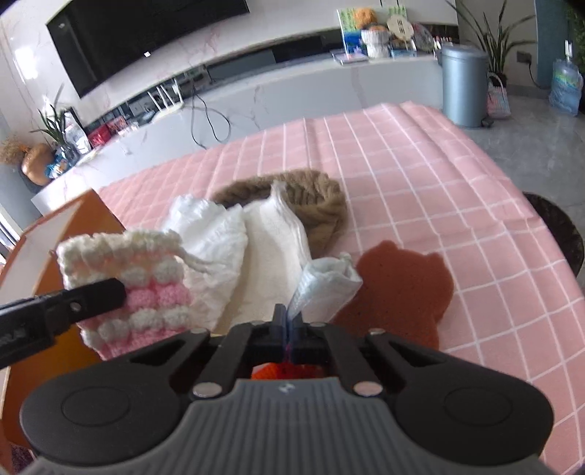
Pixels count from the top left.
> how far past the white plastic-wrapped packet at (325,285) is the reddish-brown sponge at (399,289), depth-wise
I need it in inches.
About 2 in further away.
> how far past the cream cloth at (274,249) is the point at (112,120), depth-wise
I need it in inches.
About 48 in further away.
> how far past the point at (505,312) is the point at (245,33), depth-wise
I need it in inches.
About 38 in further away.
